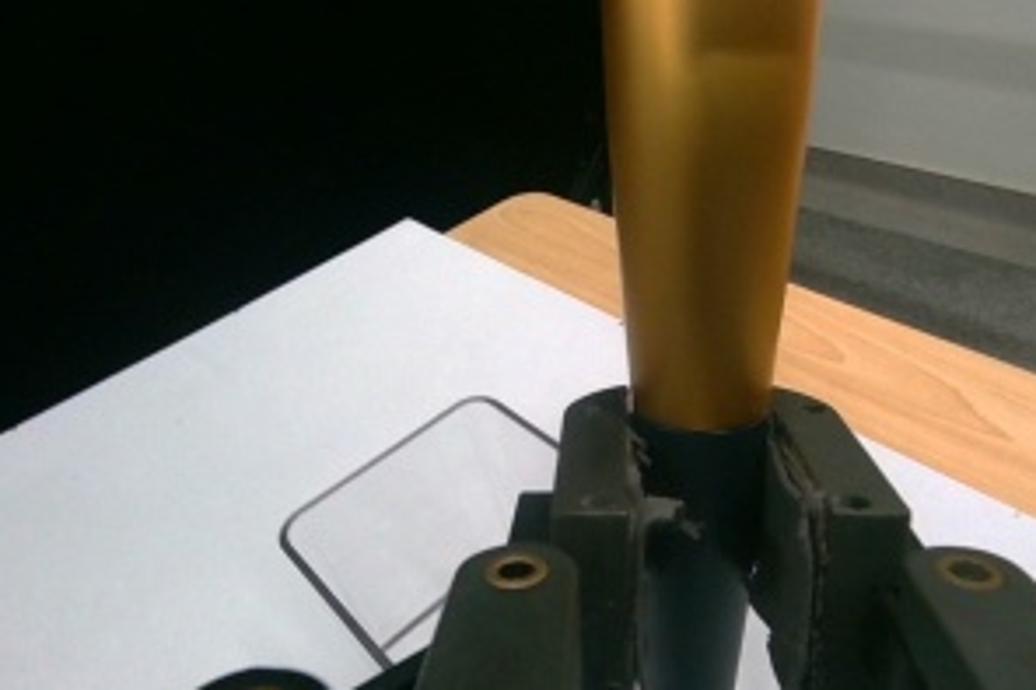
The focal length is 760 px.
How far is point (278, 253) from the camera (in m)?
0.67
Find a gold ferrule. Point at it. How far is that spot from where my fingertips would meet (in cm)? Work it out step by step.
Where the fingertips would meet: pixel (681, 478), depth ~ 11.2 cm
Gold ferrule: pixel (708, 57), depth ~ 6.9 cm
Ahead = object depth - fingertip depth = 6.9 - 11.2 = -4.3 cm
Right of the fingertips ~ -0.1 cm
Down from the fingertips ~ -4.1 cm
Distance = sqrt(ahead**2 + right**2 + down**2) = sqrt((-4.3)**2 + (-0.1)**2 + (-4.1)**2) = 5.9 cm
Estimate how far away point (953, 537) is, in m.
0.27
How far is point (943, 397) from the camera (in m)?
0.35
